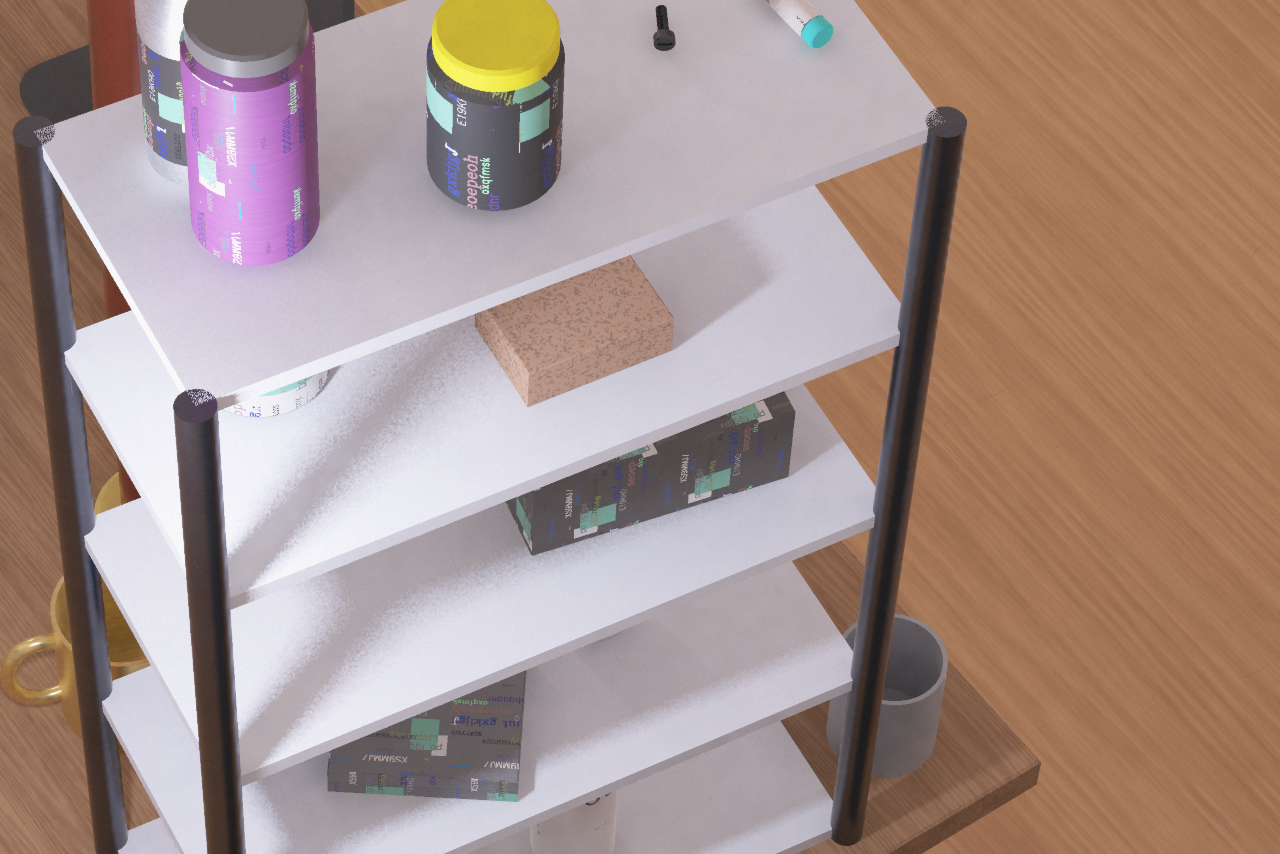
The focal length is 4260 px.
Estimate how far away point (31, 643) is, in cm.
266.0
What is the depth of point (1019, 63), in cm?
423.9
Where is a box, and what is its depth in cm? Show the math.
Location: (577, 330)
Endpoints: (498, 361), (660, 298)
Size in the image = √((660 − 498)² + (361 − 298)²) = 174 px
True size ≈ 9.3 cm
Distance = focal length × true size / size in the image = 4260 × 9.3 / 174 = 227.7 cm
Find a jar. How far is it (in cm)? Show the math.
Location: (250, 127)
Endpoints: (185, 133), (316, 129)
Size in the image = √((316 − 185)² + (133 − 129)²) = 131 px
True size ≈ 6.2 cm
Distance = focal length × true size / size in the image = 4260 × 6.2 / 131 = 201.6 cm
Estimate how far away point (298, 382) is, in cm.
222.9
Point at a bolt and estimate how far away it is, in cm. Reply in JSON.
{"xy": [663, 32], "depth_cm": 218.8}
